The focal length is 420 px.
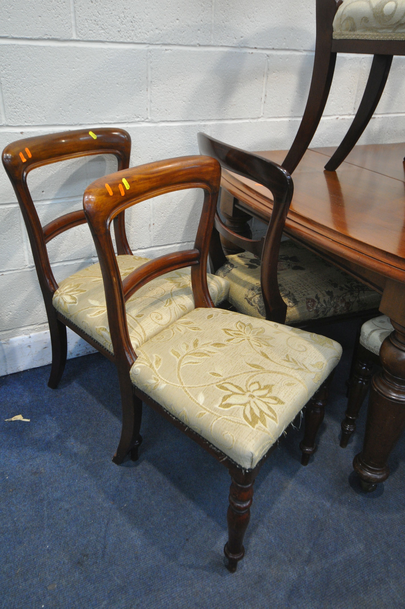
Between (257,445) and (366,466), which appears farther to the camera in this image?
(366,466)

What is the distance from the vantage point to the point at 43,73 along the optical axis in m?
1.20

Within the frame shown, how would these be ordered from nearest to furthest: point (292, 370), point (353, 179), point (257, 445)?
point (257, 445), point (292, 370), point (353, 179)

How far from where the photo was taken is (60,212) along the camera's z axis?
140cm

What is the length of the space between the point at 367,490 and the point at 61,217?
1170mm

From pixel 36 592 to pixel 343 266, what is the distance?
1.01 metres

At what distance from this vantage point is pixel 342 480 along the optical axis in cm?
122

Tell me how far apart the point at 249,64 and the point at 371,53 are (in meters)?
0.53

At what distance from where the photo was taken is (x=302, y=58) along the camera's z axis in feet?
5.13

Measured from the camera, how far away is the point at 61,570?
3.22 ft

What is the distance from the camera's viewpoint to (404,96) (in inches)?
73.8

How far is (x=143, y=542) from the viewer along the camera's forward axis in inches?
41.1

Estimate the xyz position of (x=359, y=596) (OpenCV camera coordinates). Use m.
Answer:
(0.36, 0.66, 0.96)

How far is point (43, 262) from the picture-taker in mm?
1232

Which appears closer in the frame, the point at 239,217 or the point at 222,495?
the point at 222,495

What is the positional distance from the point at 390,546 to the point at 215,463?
49 centimetres

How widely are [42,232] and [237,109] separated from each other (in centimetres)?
84

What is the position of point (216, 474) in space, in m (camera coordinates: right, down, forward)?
(0.04, 0.49, 1.22)

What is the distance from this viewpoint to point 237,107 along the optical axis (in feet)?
5.03

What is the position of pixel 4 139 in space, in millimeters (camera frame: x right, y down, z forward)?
(-575, -479, 1230)

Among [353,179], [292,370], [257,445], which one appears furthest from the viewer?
[353,179]

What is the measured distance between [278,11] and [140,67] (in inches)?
21.0

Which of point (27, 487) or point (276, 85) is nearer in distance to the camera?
point (27, 487)
